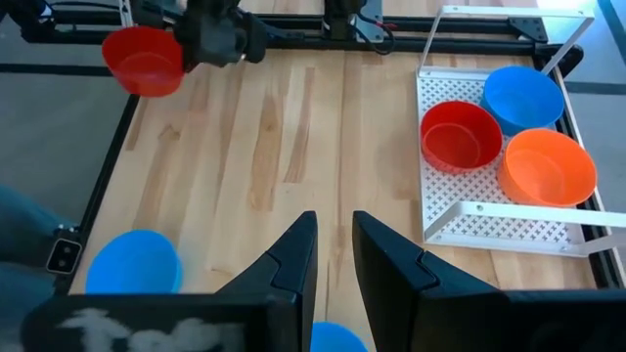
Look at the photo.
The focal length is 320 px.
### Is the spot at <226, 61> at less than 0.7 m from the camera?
yep

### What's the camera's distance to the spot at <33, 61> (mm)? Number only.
1751

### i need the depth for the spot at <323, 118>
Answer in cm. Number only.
55

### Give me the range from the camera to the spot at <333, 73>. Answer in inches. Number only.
23

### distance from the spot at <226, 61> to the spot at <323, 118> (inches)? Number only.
8

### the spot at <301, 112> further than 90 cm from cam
nope

